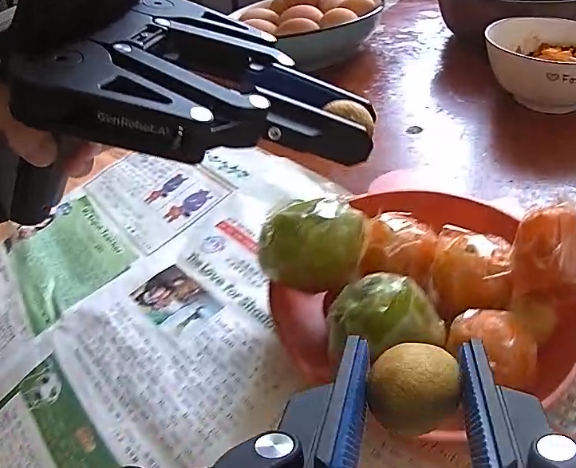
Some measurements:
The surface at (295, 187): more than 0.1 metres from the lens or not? Yes.
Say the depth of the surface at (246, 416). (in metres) 0.215 metres.
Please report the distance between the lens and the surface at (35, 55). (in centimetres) 16.1 centimetres.
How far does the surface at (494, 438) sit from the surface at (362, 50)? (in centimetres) 50.2 centimetres.
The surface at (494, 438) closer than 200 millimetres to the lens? Yes.
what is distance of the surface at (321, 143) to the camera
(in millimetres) 188 millimetres.
